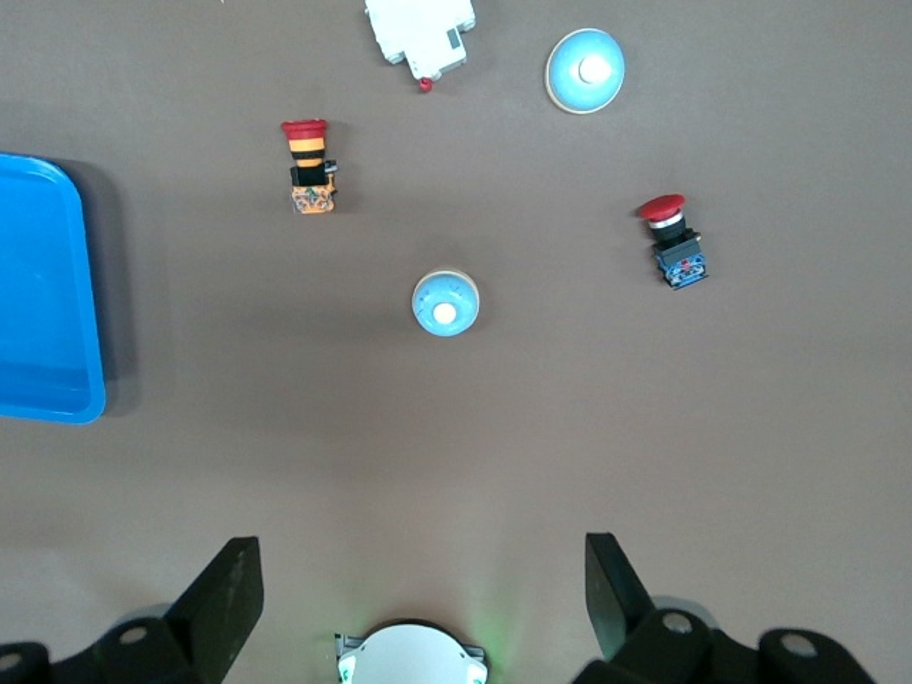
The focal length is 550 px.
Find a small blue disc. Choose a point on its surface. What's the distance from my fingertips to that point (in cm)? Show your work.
Where the fingertips would meet: pixel (423, 545), depth ≈ 16.4 cm
Small blue disc: pixel (445, 299), depth ≈ 49.2 cm
Forward = object depth - fingertip depth = 49.2 - 16.4 = 32.8 cm
Right of the fingertips ≈ -0.2 cm
Down from the fingertips ≈ -9.9 cm
Distance = sqrt(forward^2 + right^2 + down^2) = sqrt(32.8^2 + (-0.2)^2 + (-9.9)^2) = 34.3 cm
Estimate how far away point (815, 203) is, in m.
0.48
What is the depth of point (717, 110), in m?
0.46
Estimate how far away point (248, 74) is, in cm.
46.7
